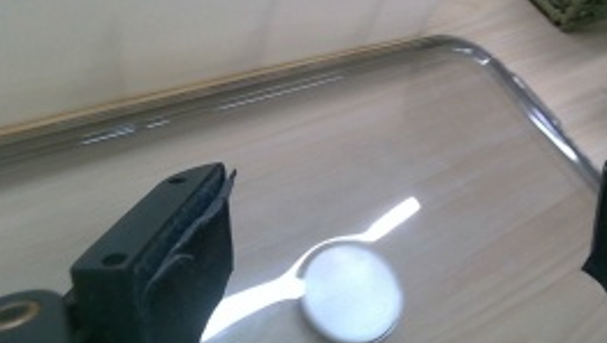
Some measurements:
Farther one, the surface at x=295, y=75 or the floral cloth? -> not in the image
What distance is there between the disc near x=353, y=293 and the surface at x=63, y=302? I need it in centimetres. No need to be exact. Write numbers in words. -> twelve centimetres
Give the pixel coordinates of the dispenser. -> no dispenser in view
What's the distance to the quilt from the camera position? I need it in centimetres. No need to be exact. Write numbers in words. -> quilt not visible
